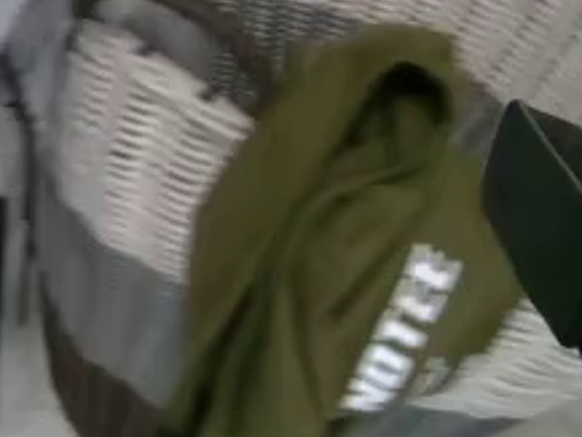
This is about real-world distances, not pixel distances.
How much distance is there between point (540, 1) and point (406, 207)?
301mm

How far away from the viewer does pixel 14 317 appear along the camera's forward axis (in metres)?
0.83

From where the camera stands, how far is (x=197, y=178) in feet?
1.42

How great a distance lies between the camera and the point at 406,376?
0.42 metres

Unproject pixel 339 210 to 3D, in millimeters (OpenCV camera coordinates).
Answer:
(19, -4, 390)

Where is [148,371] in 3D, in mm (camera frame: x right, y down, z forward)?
(-97, 103, 584)

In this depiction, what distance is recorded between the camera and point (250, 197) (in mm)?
399

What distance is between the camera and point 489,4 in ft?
2.11

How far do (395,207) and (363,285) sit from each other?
0.04m

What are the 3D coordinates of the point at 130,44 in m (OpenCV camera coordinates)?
(-0.080, -0.087, 0.422)

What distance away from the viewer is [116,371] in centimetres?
61.8

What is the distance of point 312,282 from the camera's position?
402mm

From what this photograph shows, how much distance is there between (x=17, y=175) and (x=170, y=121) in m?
0.12

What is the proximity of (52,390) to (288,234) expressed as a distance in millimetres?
476

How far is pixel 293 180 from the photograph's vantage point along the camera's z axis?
1.257 feet

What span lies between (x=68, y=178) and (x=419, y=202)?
0.673 feet

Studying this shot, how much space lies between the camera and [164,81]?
42.0cm

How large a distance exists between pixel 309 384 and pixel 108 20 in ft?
0.68
